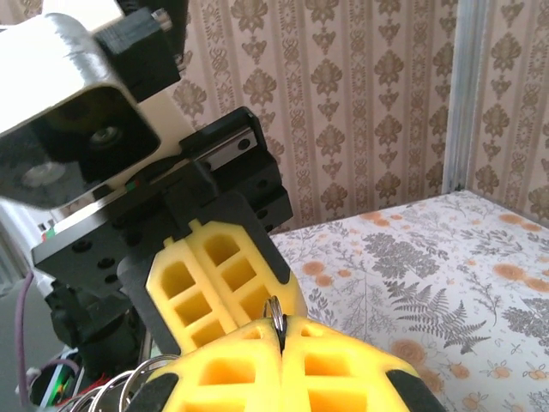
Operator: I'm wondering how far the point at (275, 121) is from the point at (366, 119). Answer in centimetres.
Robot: 21cm
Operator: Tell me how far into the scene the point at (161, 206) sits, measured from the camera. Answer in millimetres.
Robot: 132mm
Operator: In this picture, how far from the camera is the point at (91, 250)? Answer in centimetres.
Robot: 12cm
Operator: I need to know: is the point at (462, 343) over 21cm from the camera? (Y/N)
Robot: Y
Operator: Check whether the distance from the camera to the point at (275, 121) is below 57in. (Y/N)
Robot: Y
